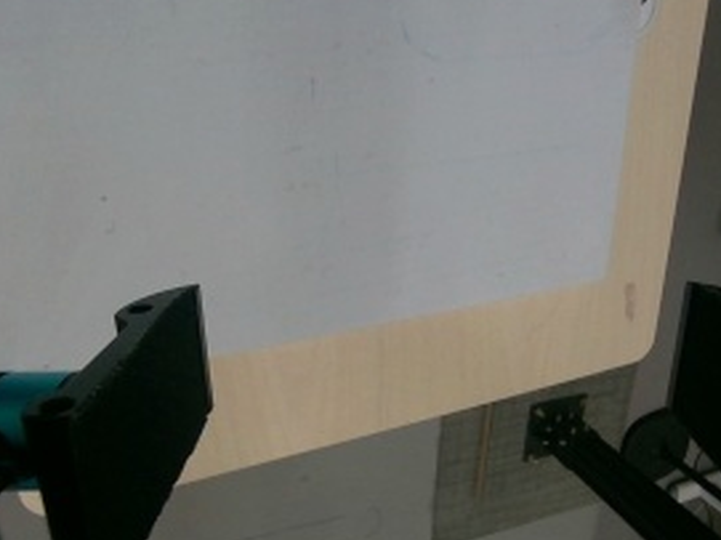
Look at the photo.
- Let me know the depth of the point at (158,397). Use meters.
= 0.086
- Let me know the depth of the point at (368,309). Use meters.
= 0.440
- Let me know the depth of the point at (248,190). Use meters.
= 0.377
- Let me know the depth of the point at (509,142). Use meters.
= 0.428
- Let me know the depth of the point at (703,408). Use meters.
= 0.100
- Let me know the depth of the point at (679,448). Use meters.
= 1.748
